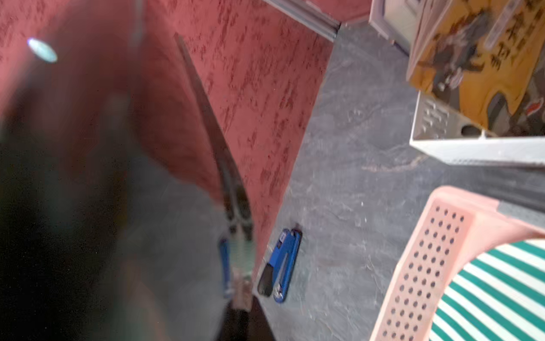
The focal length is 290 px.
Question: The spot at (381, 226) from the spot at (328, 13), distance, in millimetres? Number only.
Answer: 534

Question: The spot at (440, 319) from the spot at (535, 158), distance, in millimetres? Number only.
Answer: 212

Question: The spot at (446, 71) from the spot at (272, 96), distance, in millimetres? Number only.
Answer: 530

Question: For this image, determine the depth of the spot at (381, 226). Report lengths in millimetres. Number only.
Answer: 548

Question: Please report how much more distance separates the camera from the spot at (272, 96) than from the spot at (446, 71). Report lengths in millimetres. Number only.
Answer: 493

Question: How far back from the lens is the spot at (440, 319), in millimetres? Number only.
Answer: 433

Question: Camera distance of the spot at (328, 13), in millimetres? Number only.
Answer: 784

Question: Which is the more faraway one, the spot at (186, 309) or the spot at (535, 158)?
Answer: spot at (535, 158)

